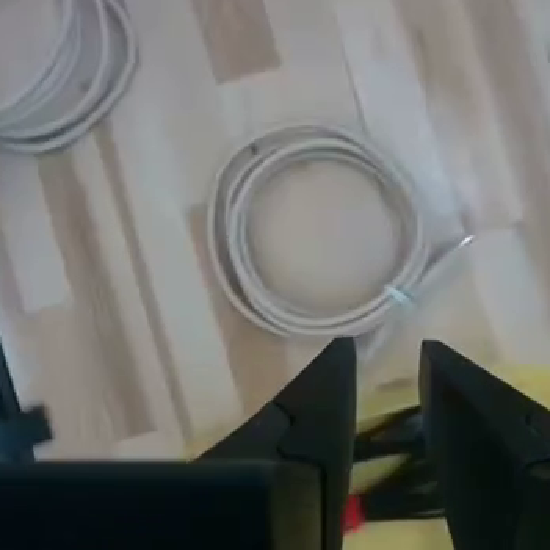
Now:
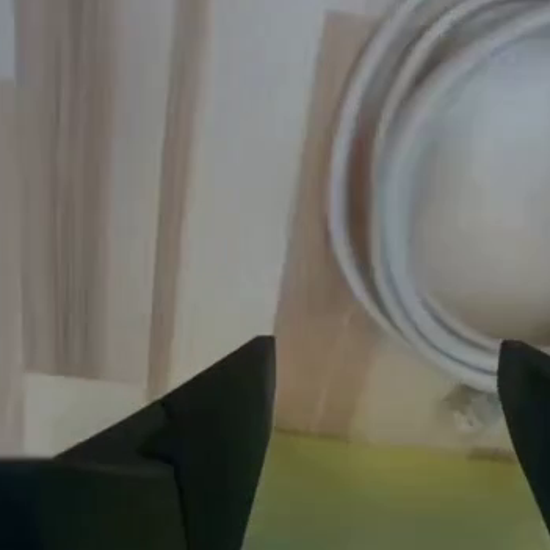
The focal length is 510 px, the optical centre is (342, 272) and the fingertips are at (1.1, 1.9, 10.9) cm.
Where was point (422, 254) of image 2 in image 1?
[278, 289]
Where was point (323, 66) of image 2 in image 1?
[193, 232]
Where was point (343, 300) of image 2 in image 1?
[254, 330]
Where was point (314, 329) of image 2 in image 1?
[252, 353]
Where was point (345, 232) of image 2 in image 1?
[236, 297]
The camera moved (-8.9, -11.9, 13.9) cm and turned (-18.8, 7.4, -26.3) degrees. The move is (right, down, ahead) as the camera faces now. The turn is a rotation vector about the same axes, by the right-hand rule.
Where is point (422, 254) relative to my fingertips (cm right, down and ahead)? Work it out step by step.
Match in image 1: (278, 289)
Lens distortion: small
Without the rotation = (278, 289) rotated by (18.8, -7.4, 26.3) degrees = (245, 72)
Parallax in y = 72 - 254 = -182 px
Pixels from centre = 72 - 272 = -200 px
Depth = (focal length · move down - pixels from centre · move ahead) / parallax = (510 · (-11.9) - (-200) · 13.9) / (-182) = (-6069 - (-2780)) / (-182) = -3289 / (-182) = 18.1 cm
Right of the camera = (x - centre x) · depth / focal length = (422 - 342) · 18.1 / 510 = 2.8 cm
Down from the camera = (y - centre y) · depth / focal length = (254 - 272) · 18.1 / 510 = -0.6 cm
Offset = (right, down, depth) - fingertips = (2.8, -0.6, 18.1) - (1.1, 1.9, 10.9) = (1.7, -2.5, 7.2) cm
Is that point where the fingertips would close? no
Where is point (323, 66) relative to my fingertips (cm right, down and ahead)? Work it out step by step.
Match in image 1: (193, 232)
Lens distortion: small
Without the rotation = (193, 232) rotated by (18.8, -7.4, 26.3) degrees = (180, -40)
Parallax in x = 180 - 323 = -143 px
Pixels from centre = 180 - 342 = -162 px
Depth = (focal length · move right - pixels from centre · move ahead) / parallax = (510 · (-8.9) - (-162) · 13.9) / (-143) = (-4539 - (-2251.8)) / (-143) = -2287.2 / (-143) = 16.0 cm
Right of the camera = (x - centre x) · depth / focal length = (323 - 342) · 16.0 / 510 = -0.6 cm
Down from the camera = (y - centre y) · depth / focal length = (66 - 272) · 16.0 / 510 = -6.5 cm
Offset = (right, down, depth) - fingertips = (-0.6, -6.5, 16.0) - (1.1, 1.9, 10.9) = (-1.7, -8.4, 5.1) cm
Is that point where the fingertips would close? no
